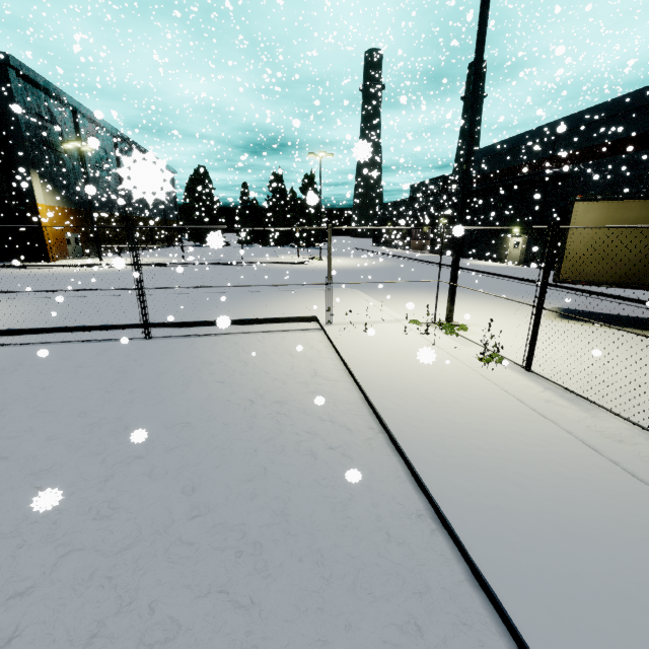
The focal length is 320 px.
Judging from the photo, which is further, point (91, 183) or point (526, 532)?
point (91, 183)

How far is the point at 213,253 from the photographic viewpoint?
4403 centimetres

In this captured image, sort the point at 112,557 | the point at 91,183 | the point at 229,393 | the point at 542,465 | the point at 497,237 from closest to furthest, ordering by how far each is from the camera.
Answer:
the point at 112,557 → the point at 542,465 → the point at 229,393 → the point at 497,237 → the point at 91,183

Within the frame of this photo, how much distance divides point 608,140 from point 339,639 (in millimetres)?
30036

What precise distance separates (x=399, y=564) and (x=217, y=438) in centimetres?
291

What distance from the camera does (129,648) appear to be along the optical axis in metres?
2.35

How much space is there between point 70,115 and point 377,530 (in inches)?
1883

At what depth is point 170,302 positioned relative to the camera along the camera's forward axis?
1302cm

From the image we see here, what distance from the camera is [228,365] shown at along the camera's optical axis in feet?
24.0

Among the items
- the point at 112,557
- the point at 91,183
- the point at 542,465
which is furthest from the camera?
the point at 91,183

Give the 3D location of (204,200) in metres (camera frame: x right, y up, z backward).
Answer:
(-23.14, 23.93, -62.50)

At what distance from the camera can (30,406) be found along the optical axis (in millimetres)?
5617

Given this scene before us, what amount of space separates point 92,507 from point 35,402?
343 cm

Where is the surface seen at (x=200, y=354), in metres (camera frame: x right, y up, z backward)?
(-3.06, -0.74, -8.00)

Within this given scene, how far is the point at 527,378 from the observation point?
6.73 meters

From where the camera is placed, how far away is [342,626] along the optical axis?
249 cm

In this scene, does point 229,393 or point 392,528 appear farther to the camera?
point 229,393

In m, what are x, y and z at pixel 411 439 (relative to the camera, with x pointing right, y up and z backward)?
(1.20, -1.59, -4.48)

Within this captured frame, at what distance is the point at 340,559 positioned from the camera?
300 centimetres

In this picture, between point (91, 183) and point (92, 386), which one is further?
point (91, 183)

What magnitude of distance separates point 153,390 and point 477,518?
18.5 ft

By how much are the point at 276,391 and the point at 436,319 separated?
7.10 meters

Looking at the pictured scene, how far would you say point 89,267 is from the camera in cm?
2747
